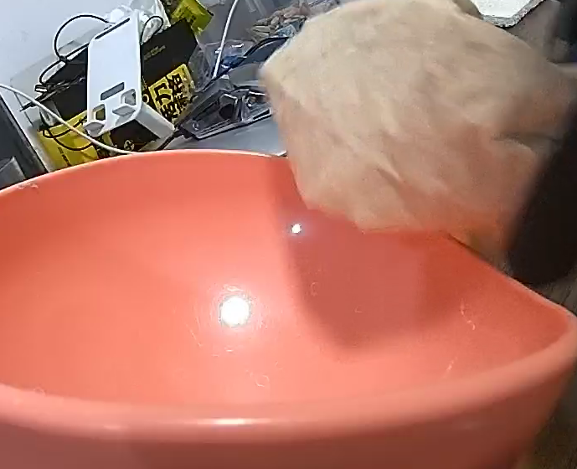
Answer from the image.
How far is the coral bowl located at column 195, row 354 from me, looking through this camera? Tell me briefly. Looks like 16.5 cm.
camera-to-spot at pixel column 85, row 49 minus camera-to-spot at pixel column 239, row 297? Tell me briefly. Around 44.4 cm deeper.
In this photo, does the spot at pixel column 176, row 212 lie less than 30 cm from the point the shot was taken from? yes
Is distance camera to the spot at pixel column 237, row 177 smaller than 11 cm? no
